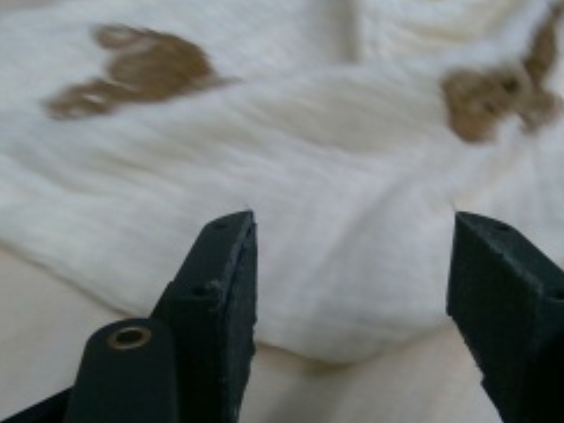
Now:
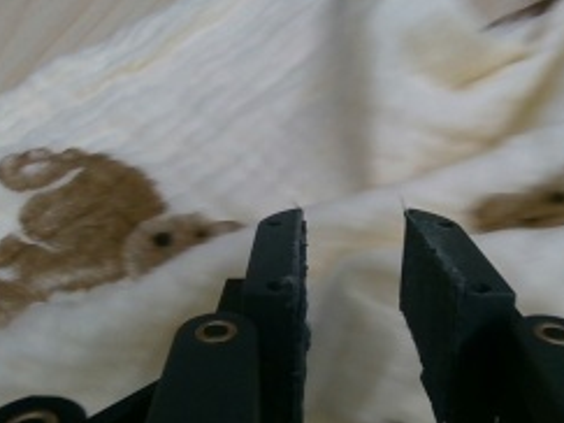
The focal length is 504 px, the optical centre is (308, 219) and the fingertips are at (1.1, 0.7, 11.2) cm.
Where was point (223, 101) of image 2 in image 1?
[262, 12]
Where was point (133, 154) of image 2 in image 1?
[193, 37]
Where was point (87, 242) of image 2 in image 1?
[153, 88]
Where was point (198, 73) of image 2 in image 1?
out of view
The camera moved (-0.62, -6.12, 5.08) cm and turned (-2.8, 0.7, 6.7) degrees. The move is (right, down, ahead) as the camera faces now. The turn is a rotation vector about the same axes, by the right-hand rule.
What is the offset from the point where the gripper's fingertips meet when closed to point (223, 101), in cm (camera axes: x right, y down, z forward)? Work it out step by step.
In image 1: (262, 12)
Lens distortion: small
Without the rotation = (262, 12) rotated by (2.8, -0.7, -6.7) degrees = (229, -10)
Disparity in y = -10 - 101 = -111 px
Pixels from centre = -10 - 219 = -229 px
Depth = (focal length × move down - pixels from centre × move ahead) / disparity = (504 × (-6.12) - (-229) × 5.08) / (-111) = (-3084.48 - (-1163.32)) / (-111) = -1921.16 / (-111) = 17.3 cm
Right of the camera = (x - centre x) × depth / focal length = (223 - 308) × 17.3 / 504 = -2.9 cm
Down from the camera = (y - centre y) × depth / focal length = (101 - 219) × 17.3 / 504 = -4.1 cm
Offset = (right, down, depth) - fingertips = (-2.9, -4.1, 17.3) - (1.1, 0.7, 11.2) = (-4.0, -4.8, 6.1) cm
Between the fingers? no
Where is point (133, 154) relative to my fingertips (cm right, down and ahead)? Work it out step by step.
In image 1: (193, 37)
Lens distortion: small
Without the rotation = (193, 37) rotated by (2.8, -0.7, -6.7) degrees = (162, 24)
Disparity in y = 24 - 154 = -130 px
Pixels from centre = 24 - 219 = -195 px
Depth = (focal length × move down - pixels from centre × move ahead) / disparity = (504 × (-6.12) - (-195) × 5.08) / (-130) = (-3084.48 - (-990.6)) / (-130) = -2093.88 / (-130) = 16.1 cm
Right of the camera = (x - centre x) × depth / focal length = (133 - 308) × 16.1 / 504 = -5.6 cm
Down from the camera = (y - centre y) × depth / focal length = (154 - 219) × 16.1 / 504 = -2.1 cm
Offset = (right, down, depth) - fingertips = (-5.6, -2.1, 16.1) - (1.1, 0.7, 11.2) = (-6.7, -2.8, 4.9) cm
Between the fingers? no
